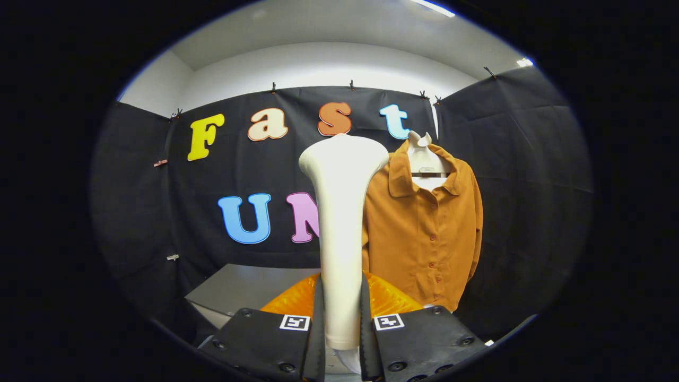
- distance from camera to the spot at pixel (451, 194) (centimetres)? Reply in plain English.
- The camera is 43.4cm from the spot at pixel (451, 194).
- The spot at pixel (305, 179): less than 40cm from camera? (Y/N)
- N
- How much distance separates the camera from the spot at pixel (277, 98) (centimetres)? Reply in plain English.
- Depth: 85.1cm.
